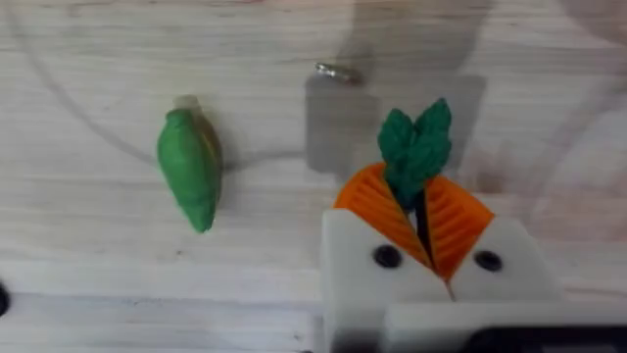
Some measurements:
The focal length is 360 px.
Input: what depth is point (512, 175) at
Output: 24.9 centimetres
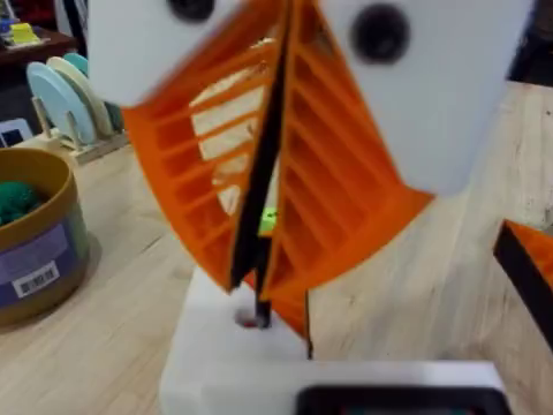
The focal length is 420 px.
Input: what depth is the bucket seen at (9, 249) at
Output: 31.3 centimetres
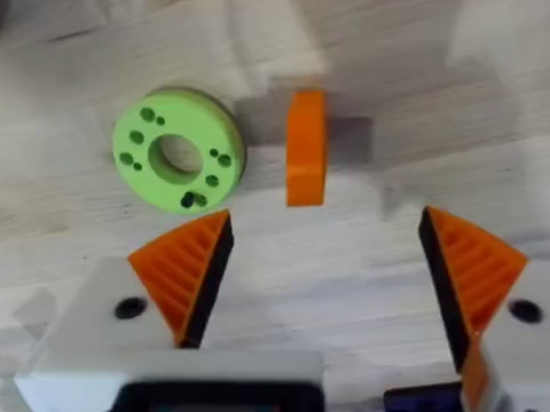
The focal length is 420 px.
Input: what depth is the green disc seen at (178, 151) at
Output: 31.6 centimetres
